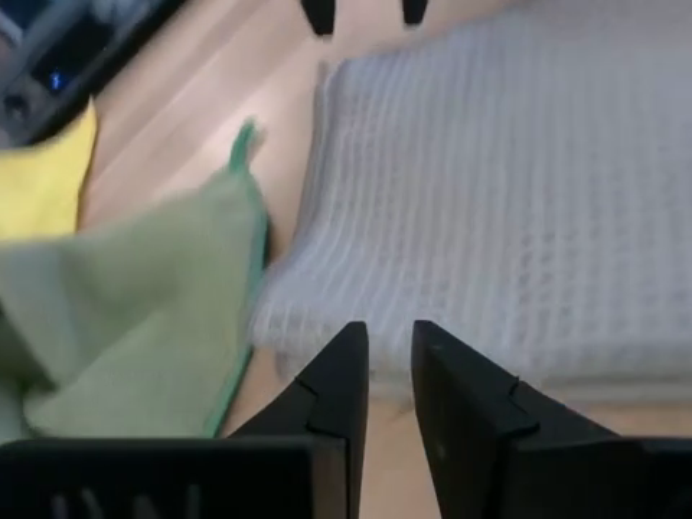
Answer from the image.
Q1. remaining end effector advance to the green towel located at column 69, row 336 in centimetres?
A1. About 11.0 cm

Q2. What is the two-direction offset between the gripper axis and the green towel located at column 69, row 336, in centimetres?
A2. 14.6 cm to the left / 5.9 cm down

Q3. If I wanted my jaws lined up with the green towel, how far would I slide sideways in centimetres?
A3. 14.6 cm to the left

